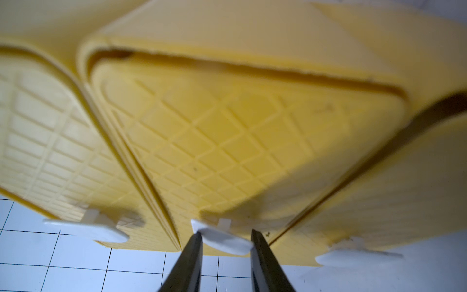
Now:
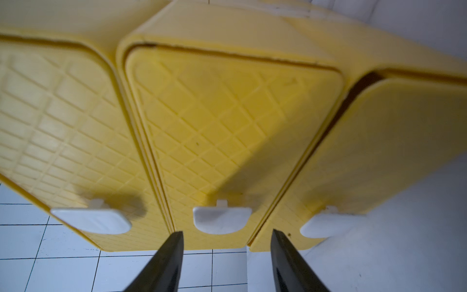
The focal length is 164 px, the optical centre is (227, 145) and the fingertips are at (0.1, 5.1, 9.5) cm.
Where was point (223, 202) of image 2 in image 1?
[226, 221]
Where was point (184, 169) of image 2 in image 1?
[182, 190]
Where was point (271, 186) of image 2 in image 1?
[284, 213]
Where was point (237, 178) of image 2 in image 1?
[243, 205]
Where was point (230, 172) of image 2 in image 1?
[235, 197]
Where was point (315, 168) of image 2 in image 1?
[343, 202]
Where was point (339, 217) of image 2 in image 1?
[367, 254]
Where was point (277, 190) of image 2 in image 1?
[291, 218]
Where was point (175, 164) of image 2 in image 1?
[172, 184]
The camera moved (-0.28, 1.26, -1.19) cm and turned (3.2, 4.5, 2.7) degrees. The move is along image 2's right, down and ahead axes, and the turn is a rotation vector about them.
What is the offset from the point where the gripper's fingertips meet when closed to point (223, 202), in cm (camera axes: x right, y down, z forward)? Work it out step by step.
Match in image 1: (226, 221)
Lens distortion: small
With the camera's turn undone = (226, 221) rotated by (-3.2, -4.5, -2.7) degrees = (217, 233)
Disparity in y = 233 − 202 = 31 px
Pixels from centre = 233 − 145 = 88 px
Depth = (focal length × move down − pixels from centre × move ahead) / disparity = (164 × 1.26 − 88 × (-1.19)) / 31 = (206.64 − (-104.72)) / 31 = 311.36 / 31 = 10.0 cm
Right of the camera ≈ -0.3 cm
Down from the camera ≈ 3.3 cm
From the fingertips = (right, down, depth) − fingertips = (-0.3, 3.3, 10.0) − (0.1, 5.1, 9.5) = (-0.4, -1.8, 0.5) cm
Between the fingers? maybe
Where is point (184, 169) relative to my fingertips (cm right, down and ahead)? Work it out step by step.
Match in image 1: (182, 190)
Lens distortion: small
With the camera's turn undone = (182, 190) rotated by (-3.2, -4.5, -2.7) degrees = (169, 204)
Disparity in y = 204 − 169 = 35 px
Pixels from centre = 204 − 145 = 59 px
Depth = (focal length × move down − pixels from centre × move ahead) / disparity = (164 × 1.26 − 59 × (-1.19)) / 35 = (206.64 − (-70.21)) / 35 = 276.85 / 35 = 7.9 cm
Right of the camera = (x − centre x) × depth / focal length = (184 − 227) × 7.9 / 164 = -2.1 cm
Down from the camera = (y − centre y) × depth / focal length = (169 − 145) × 7.9 / 164 = 1.2 cm
From the fingertips = (right, down, depth) − fingertips = (-2.1, 1.2, 7.9) − (0.1, 5.1, 9.5) = (-2.2, -3.9, -1.6) cm
Between the fingers? no
